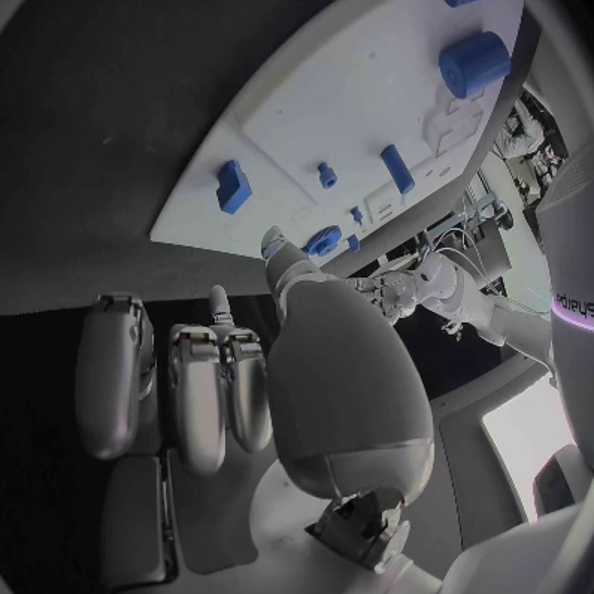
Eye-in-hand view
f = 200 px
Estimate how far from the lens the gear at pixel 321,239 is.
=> About 303 mm
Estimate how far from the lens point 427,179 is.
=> About 277 mm
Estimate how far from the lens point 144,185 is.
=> About 105 mm
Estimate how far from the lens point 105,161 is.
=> About 73 mm
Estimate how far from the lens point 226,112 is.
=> About 96 mm
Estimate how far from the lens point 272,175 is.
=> About 156 mm
